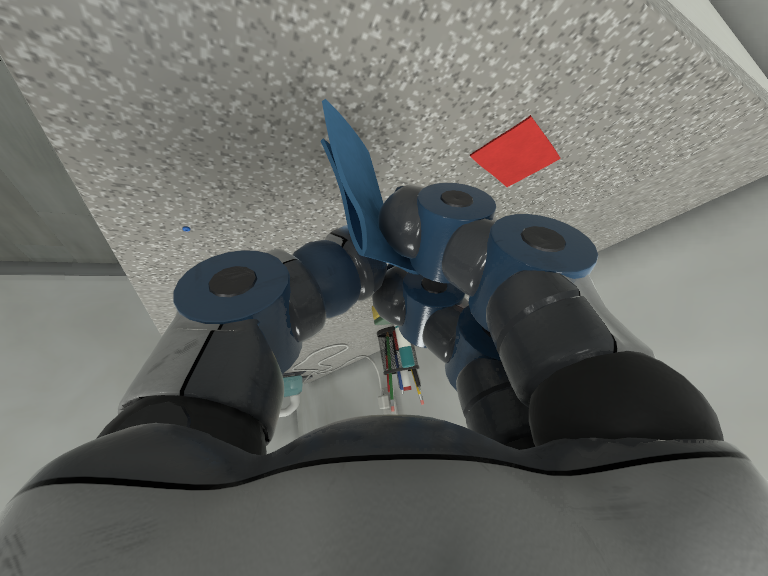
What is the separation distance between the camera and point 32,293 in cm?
176.4

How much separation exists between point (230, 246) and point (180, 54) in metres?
0.16

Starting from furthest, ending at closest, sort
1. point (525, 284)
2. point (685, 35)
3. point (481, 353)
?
point (685, 35) > point (481, 353) > point (525, 284)

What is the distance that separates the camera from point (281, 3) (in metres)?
0.12

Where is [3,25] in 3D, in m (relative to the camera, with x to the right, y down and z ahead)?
(-0.128, -0.088, 0.107)

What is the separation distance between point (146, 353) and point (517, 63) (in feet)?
7.66

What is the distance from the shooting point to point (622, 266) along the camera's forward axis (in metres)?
0.44

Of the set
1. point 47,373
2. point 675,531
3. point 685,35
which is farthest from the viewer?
point 47,373

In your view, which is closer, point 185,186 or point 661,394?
point 661,394

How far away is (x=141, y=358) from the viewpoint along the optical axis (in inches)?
73.81

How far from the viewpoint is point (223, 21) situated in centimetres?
11.7

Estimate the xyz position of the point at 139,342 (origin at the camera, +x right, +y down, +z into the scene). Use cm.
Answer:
(-145.3, 32.4, 189.8)

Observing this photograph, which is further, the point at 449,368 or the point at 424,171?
the point at 424,171

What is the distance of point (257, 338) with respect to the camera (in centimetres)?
6.8

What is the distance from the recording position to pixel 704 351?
1.196ft

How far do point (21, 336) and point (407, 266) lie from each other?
2.50 m

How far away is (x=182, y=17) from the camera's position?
11.4cm

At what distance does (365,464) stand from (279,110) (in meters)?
0.17

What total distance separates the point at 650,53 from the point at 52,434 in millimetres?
2462

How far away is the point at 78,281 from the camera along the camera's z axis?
6.146ft

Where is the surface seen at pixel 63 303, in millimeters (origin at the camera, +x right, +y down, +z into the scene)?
(-1814, 88, 1807)

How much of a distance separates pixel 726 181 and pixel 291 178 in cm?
41.6

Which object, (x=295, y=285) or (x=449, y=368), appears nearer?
(x=295, y=285)
